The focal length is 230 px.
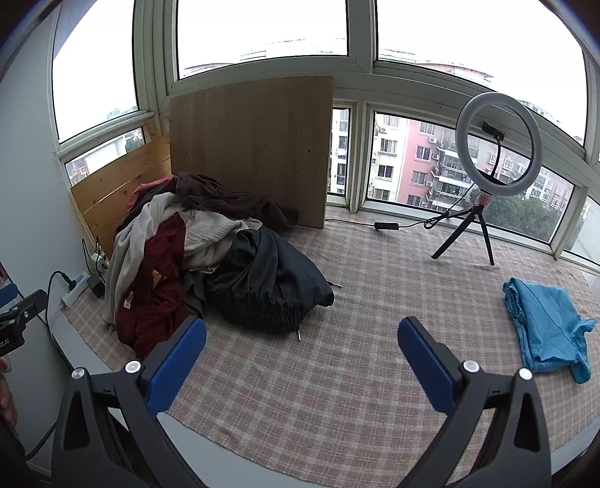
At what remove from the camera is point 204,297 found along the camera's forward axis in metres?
0.402

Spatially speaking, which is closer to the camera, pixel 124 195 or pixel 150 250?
pixel 150 250

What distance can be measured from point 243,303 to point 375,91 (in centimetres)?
56.4

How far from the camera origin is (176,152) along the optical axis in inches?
25.38

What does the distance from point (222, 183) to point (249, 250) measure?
0.364m

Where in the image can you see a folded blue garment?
(543, 326)

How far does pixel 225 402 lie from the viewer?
0.284 meters

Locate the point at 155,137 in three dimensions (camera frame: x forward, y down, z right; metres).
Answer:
(0.633, -0.404, -0.513)

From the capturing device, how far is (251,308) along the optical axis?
37.4 centimetres

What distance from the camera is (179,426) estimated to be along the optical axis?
0.741 ft

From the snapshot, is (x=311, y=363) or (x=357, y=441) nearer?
(x=357, y=441)

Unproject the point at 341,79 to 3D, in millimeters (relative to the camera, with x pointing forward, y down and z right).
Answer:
(459, -430, 102)

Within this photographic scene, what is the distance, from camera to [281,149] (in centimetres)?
56.4

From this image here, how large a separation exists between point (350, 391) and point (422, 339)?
0.908 feet

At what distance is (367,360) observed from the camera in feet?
1.101

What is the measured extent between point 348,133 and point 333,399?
642 mm

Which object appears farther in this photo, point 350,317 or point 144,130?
point 144,130

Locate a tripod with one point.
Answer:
(495, 150)

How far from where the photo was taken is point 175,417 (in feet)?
0.823
